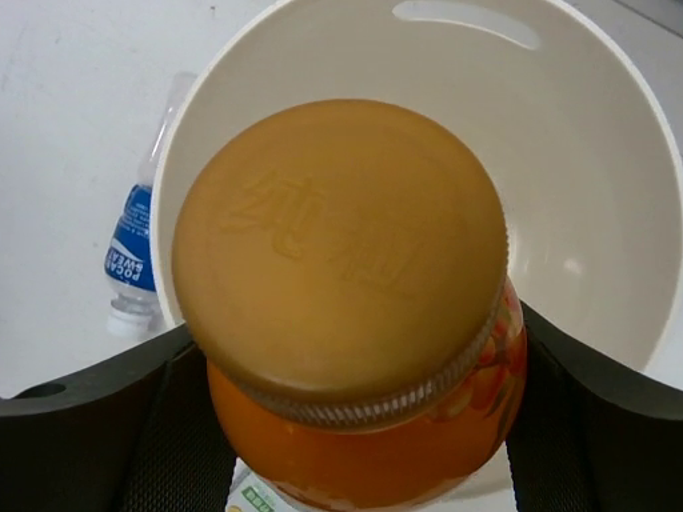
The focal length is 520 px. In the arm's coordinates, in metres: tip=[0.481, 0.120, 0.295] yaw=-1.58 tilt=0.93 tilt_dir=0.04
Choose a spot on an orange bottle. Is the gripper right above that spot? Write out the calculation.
Orange bottle: pixel (350, 304)
Spot straight below the gripper: (377, 298)
Offset right in the image ≈ 0.005 m, after correcting for the viewing angle (in raw pixels, the point is left of the landing spot)
Offset up in the image ≈ 0.005 m
Image right, in the arm's axes = (cos(yaw), sin(yaw)) = (cos(-1.58), sin(-1.58)) = (-0.009, -1.000)
Image up, in the arm's axes = (-sin(yaw), cos(yaw)) = (1.000, -0.009)
Move = offset right × image right + offset up × image up = 0.005 × (-0.009, -1.000) + 0.005 × (1.000, -0.009) = (0.005, -0.005) m
Goal = tip + move = (0.481, 0.120) + (0.005, -0.005) = (0.486, 0.115) m
Length of the move = √(0.005² + (-0.005)²) = 0.007 m
Lined up (within 0.02 m)? 0.007 < 0.02, so yes
